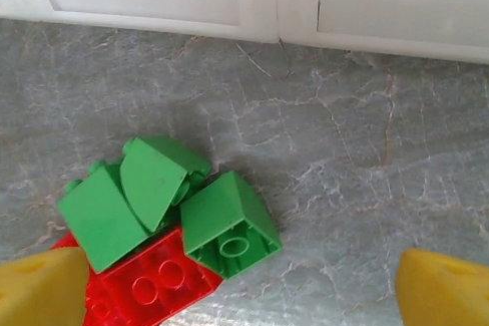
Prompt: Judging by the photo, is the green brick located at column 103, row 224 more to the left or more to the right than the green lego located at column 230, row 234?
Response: left

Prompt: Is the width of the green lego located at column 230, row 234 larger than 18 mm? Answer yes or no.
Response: yes

